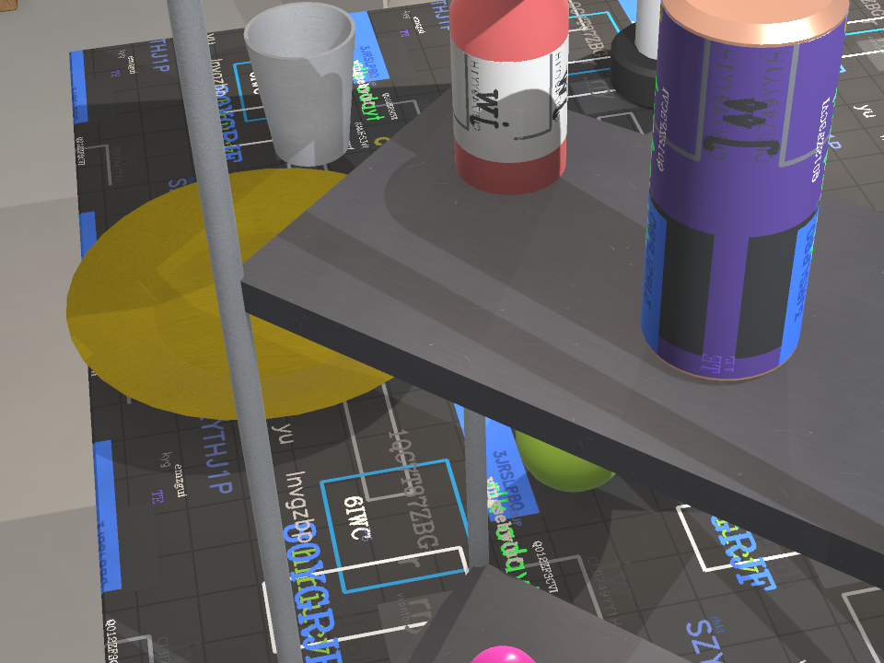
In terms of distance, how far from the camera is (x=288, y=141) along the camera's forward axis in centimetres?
117.1

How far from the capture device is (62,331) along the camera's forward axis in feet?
8.111

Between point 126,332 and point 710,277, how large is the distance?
2.024ft

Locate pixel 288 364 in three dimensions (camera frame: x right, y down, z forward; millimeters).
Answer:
(-98, 21, 1015)

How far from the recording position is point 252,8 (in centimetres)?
320.4

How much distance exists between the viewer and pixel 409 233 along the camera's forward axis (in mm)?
588

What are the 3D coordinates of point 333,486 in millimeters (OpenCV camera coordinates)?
(-64, 92, 939)

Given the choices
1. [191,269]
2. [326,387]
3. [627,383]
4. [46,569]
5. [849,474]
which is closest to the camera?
[849,474]

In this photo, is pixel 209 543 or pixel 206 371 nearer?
pixel 209 543

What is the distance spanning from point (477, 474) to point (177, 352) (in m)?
0.288

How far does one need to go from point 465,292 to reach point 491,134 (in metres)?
0.065

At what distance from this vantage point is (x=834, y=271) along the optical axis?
563 millimetres

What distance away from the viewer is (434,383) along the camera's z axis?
0.540 m

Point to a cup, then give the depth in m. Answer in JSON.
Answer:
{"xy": [305, 84], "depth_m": 1.128}

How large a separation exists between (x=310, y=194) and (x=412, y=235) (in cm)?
55.8

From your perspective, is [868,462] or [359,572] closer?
[868,462]

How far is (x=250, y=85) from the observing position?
127.4cm

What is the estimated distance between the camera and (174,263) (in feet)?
3.593
